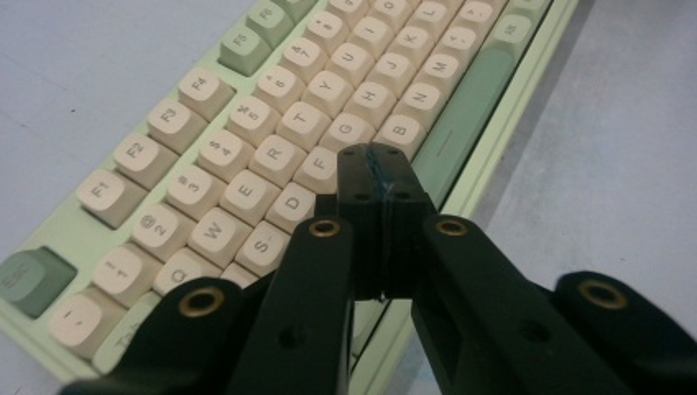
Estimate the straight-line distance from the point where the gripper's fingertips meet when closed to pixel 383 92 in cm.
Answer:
5.9

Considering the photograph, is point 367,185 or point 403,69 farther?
point 403,69

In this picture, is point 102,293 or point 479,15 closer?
point 102,293

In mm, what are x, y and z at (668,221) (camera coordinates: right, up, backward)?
(132, -10, -147)

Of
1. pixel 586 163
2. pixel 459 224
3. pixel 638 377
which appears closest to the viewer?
pixel 638 377

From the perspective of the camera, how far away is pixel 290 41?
0.17 m

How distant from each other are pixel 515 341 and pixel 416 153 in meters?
0.10

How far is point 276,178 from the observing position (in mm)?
138

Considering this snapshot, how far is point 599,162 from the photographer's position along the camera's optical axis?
16.1 cm

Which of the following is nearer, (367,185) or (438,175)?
(367,185)

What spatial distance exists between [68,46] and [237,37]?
0.15 m

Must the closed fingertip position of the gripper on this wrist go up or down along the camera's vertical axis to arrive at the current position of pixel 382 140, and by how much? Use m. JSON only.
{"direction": "up", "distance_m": 0.018}

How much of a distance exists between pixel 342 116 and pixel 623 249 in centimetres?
12.6

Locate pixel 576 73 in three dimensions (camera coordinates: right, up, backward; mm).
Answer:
(117, 64, -183)

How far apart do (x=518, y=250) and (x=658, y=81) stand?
11.9 centimetres

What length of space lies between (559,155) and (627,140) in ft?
0.11

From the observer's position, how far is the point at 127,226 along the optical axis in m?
0.14

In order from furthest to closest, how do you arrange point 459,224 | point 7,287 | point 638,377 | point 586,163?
point 586,163, point 7,287, point 459,224, point 638,377

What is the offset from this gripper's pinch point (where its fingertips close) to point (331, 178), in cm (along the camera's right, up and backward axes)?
(-1.1, 0.3, -2.7)

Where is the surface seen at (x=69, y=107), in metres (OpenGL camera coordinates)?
(-0.161, 0.052, -0.204)

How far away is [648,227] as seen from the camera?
0.15 m

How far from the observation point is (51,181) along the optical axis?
18.3 centimetres

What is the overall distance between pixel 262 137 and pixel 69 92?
0.15 metres

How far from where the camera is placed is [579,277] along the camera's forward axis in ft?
0.21

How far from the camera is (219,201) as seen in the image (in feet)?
0.45

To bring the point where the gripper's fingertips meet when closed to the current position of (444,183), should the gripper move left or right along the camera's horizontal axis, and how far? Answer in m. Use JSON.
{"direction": "right", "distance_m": 0.031}

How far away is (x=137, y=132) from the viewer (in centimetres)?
14.1
